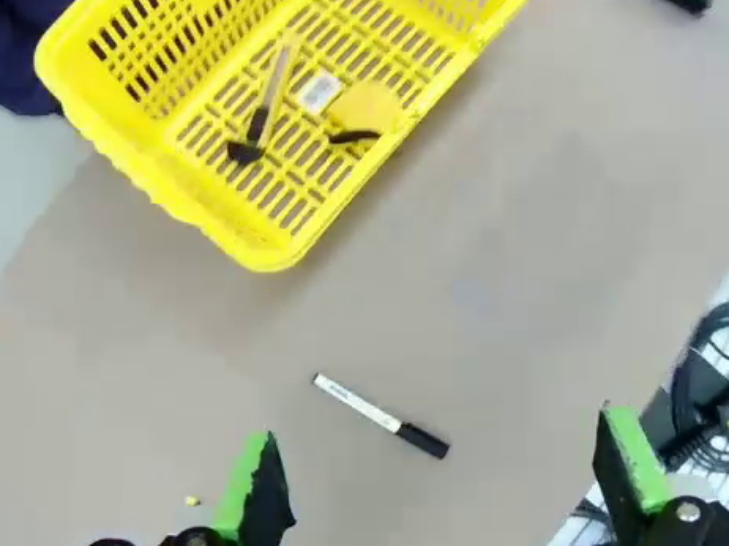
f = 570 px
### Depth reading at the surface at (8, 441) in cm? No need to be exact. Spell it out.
Fifty centimetres

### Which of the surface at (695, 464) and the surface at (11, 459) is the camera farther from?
The surface at (695, 464)

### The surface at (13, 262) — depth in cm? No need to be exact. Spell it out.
Fifty-two centimetres

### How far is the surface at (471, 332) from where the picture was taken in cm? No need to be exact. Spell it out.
Fifty-two centimetres

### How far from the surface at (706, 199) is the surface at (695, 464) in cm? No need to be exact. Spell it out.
Thirty-five centimetres

